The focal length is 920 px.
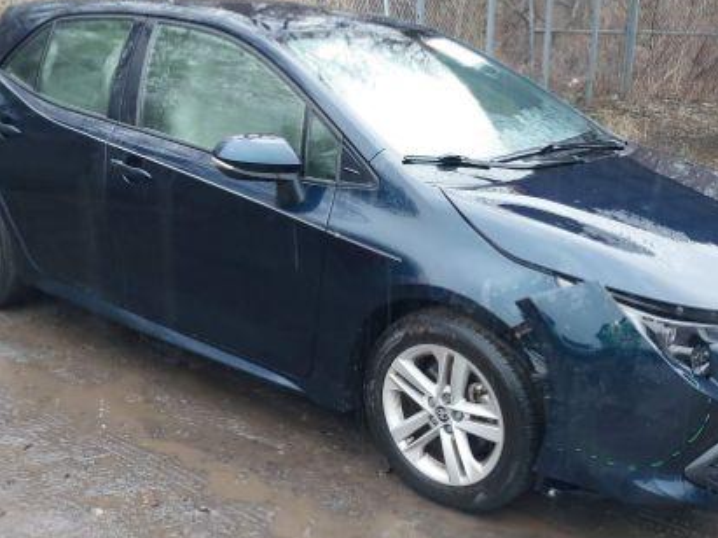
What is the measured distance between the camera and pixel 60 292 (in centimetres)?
439

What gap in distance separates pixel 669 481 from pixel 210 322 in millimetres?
1883

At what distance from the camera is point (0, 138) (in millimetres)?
4444

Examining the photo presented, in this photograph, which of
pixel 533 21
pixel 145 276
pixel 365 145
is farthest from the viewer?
pixel 533 21

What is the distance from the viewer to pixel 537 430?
116 inches

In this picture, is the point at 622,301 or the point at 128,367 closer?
the point at 622,301

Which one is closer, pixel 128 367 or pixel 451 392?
pixel 451 392

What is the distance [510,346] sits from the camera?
295cm

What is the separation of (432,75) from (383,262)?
1.16 m

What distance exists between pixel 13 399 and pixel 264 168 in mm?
1632

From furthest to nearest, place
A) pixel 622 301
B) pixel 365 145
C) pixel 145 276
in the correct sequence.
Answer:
pixel 145 276
pixel 365 145
pixel 622 301

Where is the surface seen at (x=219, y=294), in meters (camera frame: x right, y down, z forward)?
(-0.56, 0.10, 3.66)

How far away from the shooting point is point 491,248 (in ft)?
9.81

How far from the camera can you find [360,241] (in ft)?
10.6

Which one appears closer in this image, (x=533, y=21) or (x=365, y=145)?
(x=365, y=145)

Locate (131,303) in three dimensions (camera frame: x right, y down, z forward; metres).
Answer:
(-0.99, 0.15, 4.05)

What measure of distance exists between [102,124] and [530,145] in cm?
185

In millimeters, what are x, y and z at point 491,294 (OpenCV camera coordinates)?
(428, 82, 2932)

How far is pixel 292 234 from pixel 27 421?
4.61ft

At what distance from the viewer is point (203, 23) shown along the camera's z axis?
3.83 meters

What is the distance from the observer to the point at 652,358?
8.90 feet

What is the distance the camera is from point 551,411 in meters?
2.89

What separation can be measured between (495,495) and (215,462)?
1105 millimetres
